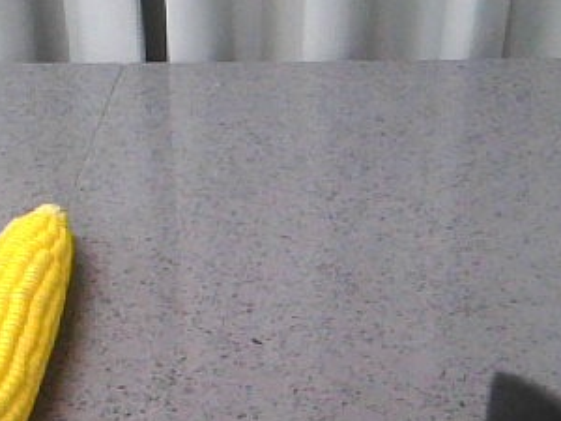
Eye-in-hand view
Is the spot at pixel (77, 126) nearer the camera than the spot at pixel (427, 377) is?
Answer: no
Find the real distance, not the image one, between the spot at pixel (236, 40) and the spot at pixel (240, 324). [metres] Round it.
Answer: 0.37 m
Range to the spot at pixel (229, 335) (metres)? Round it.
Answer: 0.46 m
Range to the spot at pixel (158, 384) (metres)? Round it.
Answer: 0.43 m
